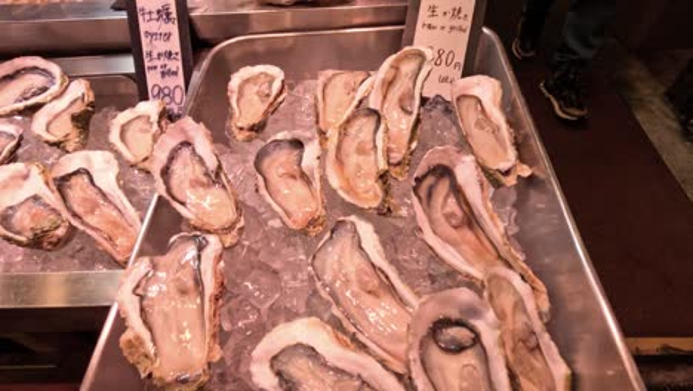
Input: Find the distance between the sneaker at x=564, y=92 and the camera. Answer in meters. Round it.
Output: 2.5 m
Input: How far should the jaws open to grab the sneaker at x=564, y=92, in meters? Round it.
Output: 0.1 m
